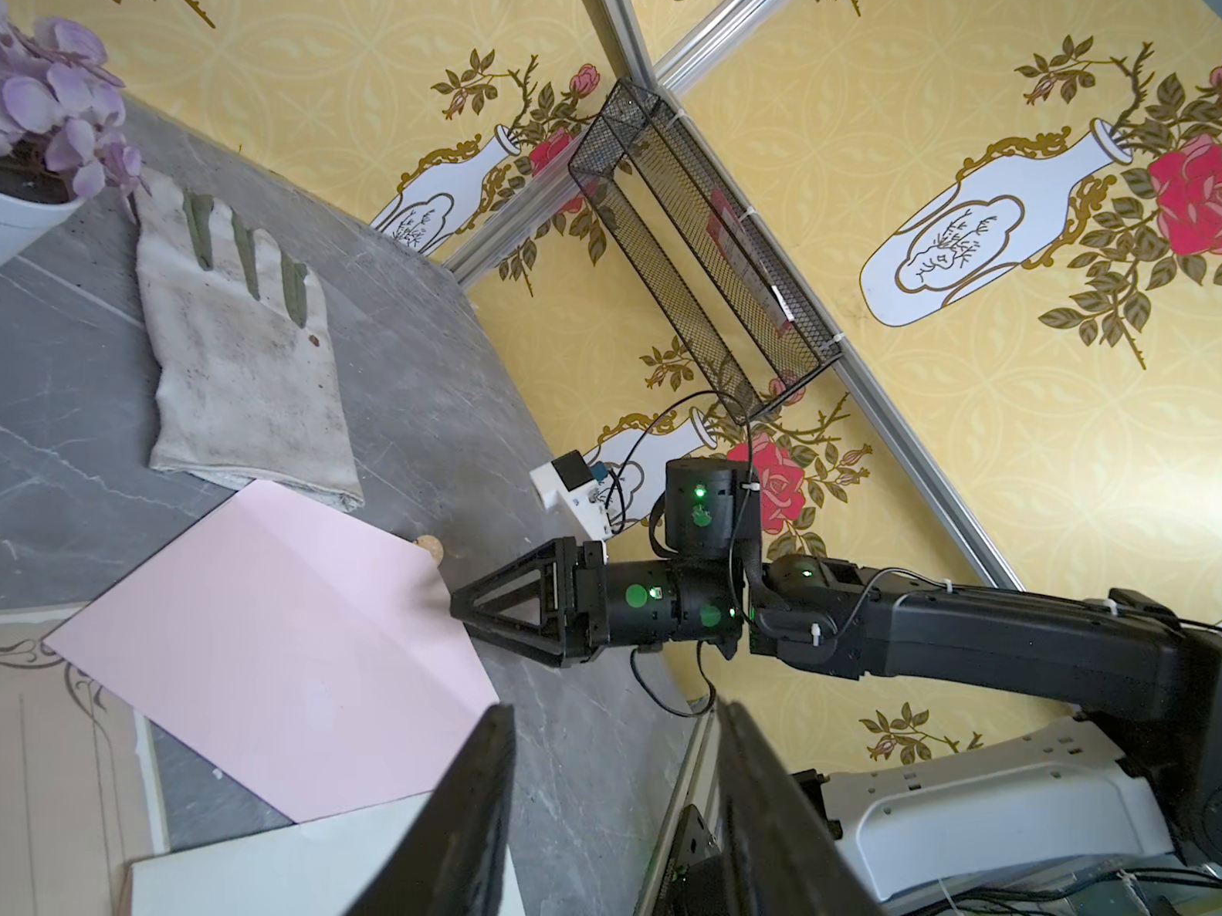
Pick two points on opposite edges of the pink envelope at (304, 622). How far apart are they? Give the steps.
Physical size ≈ 16.1 cm
Opposite edges: (207, 759), (373, 527)
Apparent size = √((373 − 207)² + (759 − 527)²) = 285 px
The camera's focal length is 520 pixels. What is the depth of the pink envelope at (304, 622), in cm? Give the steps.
Distance = focal length × physical size / apparent size = 520 × 16.1 / 285 = 29.4 cm
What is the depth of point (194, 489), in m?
0.28
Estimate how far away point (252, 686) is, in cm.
25.4
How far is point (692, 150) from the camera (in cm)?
72.3
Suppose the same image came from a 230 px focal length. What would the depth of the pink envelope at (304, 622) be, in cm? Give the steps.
Distance = focal length × physical size / apparent size = 230 × 16.1 / 285 = 13.0 cm
